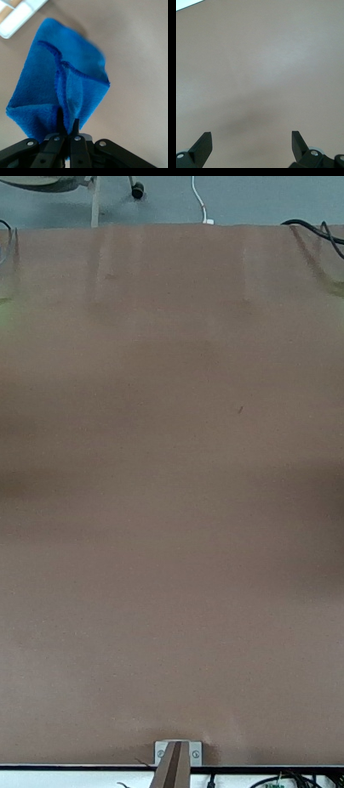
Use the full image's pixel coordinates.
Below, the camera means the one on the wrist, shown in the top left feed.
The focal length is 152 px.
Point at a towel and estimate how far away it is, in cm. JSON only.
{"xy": [60, 86], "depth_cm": 19.4}
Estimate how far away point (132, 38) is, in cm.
39.8
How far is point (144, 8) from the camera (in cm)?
35.5
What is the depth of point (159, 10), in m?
0.358
